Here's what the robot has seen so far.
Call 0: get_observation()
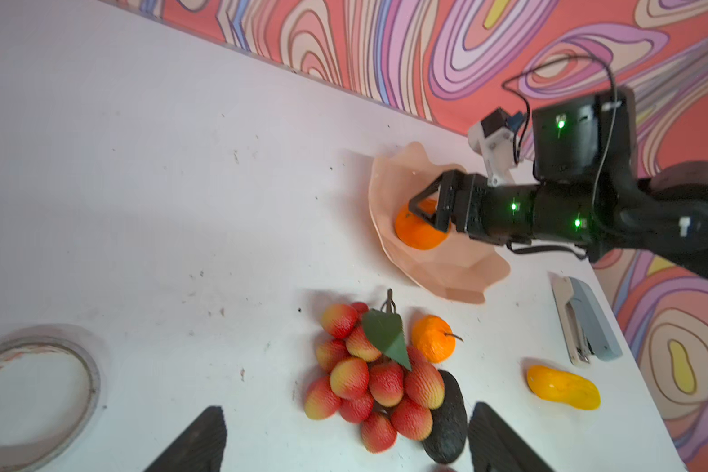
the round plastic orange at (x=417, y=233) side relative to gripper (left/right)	right
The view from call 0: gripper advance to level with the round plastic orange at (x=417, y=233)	33.6 cm
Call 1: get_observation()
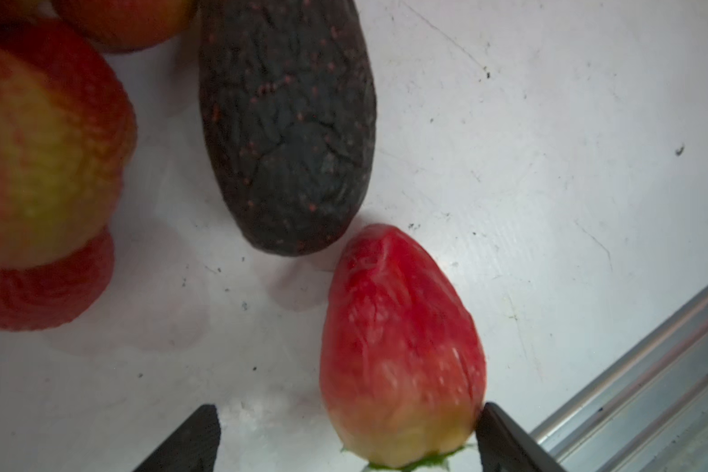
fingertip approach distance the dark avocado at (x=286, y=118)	1.4 cm
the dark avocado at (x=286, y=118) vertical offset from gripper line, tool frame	up: 8.2 cm
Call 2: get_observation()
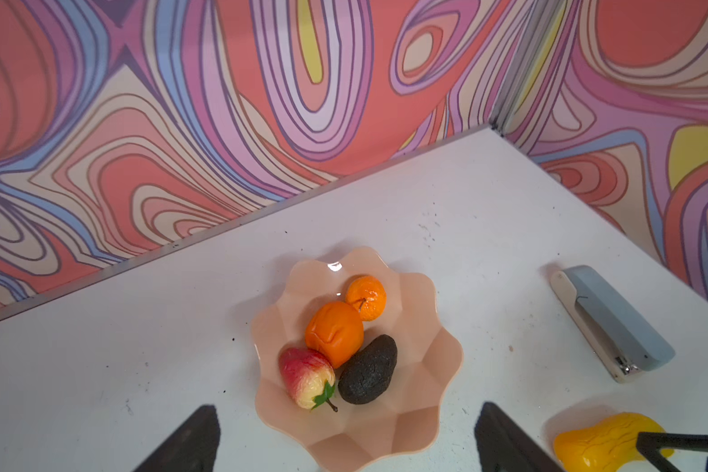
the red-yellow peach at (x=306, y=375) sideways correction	left: 3.6 cm
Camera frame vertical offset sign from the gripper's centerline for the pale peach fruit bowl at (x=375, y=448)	down
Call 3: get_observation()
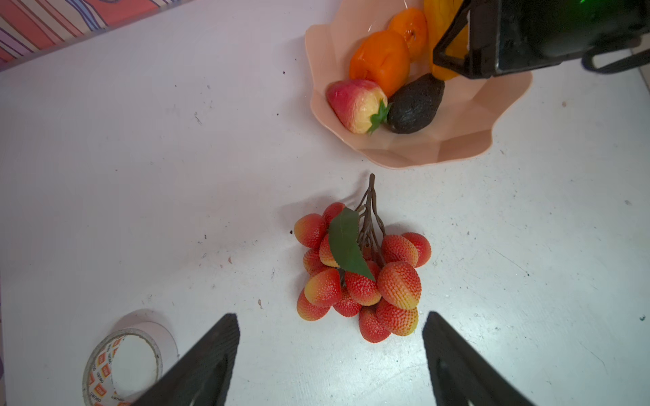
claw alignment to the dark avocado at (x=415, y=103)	right: 10.5 cm, then up: 6.3 cm
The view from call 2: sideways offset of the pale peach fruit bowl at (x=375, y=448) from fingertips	right: 3.8 cm
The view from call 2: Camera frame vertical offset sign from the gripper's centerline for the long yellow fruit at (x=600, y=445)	down
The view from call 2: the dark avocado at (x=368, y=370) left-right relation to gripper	right
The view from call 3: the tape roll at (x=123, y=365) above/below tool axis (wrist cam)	down: 20.2 cm
